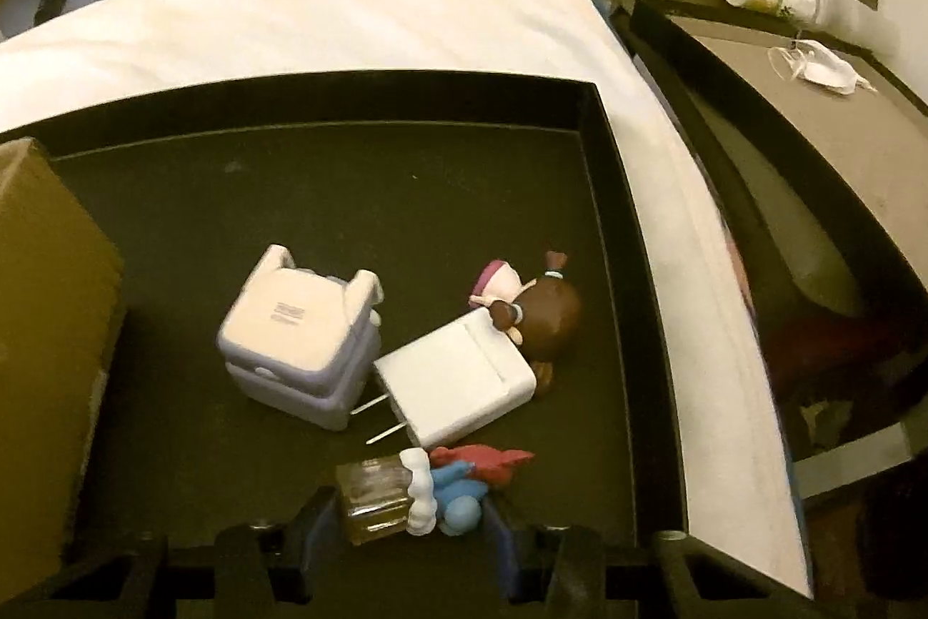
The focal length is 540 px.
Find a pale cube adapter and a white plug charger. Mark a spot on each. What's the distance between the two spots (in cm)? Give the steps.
Pale cube adapter: pixel (297, 345), depth ~ 15.2 cm
White plug charger: pixel (454, 388), depth ~ 17.0 cm
Difference across the image ~ 4.8 cm
Depth difference = 17.0 - 15.2 = 1.8 cm
Total distance = sqrt(difference across the image**2 + depth difference**2) = sqrt(4.8**2 + 1.8**2) = 5.1 cm
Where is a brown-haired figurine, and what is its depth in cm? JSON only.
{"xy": [547, 309], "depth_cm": 17.3}
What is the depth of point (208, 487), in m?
0.18
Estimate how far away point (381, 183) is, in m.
0.23
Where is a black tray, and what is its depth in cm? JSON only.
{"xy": [633, 302], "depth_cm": 18.7}
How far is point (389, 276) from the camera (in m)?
0.21
